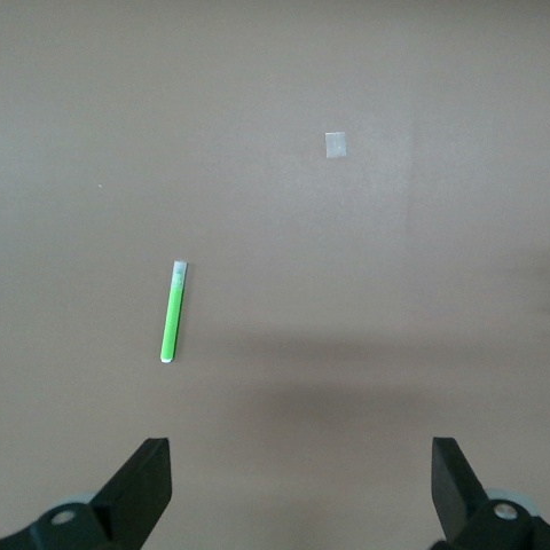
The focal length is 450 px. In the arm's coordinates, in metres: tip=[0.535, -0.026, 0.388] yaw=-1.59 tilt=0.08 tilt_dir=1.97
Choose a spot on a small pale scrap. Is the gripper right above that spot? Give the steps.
Small pale scrap: at (335, 138)
Spot straight below the gripper: (344, 292)
Error right in the image ≈ -0.008 m
Error up in the image ≈ 0.188 m
Image right, in the arm's axes = (cos(yaw), sin(yaw)) = (cos(-1.59), sin(-1.59)) = (-0.019, -1.000)
Image up, in the arm's axes = (-sin(yaw), cos(yaw)) = (1.000, -0.019)
Move = error right × image right + error up × image up = -0.008 × (-0.019, -1.000) + 0.188 × (1.000, -0.019) = (0.188, 0.004) m
New position = tip + move = (0.535, -0.026) + (0.188, 0.004) = (0.723, -0.022) m
Length of the move = √(0.188² + 0.004²) = 0.188 m
Lined up (within 0.02 m)? 0.188 ≥ 0.02, so no
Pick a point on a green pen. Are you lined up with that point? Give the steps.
Green pen: at (180, 266)
Spot straight below the gripper: (344, 292)
Error right in the image ≈ -0.206 m
Error up in the image ≈ 0.036 m
Image right, in the arm's axes = (cos(yaw), sin(yaw)) = (cos(-1.59), sin(-1.59)) = (-0.019, -1.000)
Image up, in the arm's axes = (-sin(yaw), cos(yaw)) = (1.000, -0.019)
Move = error right × image right + error up × image up = -0.206 × (-0.019, -1.000) + 0.036 × (1.000, -0.019) = (0.040, 0.205) m
New position = tip + move = (0.535, -0.026) + (0.040, 0.205) = (0.575, 0.179) m
Length of the move = √(0.040² + 0.205²) = 0.209 m
Lined up (within 0.02 m)? 0.209 ≥ 0.02, so no
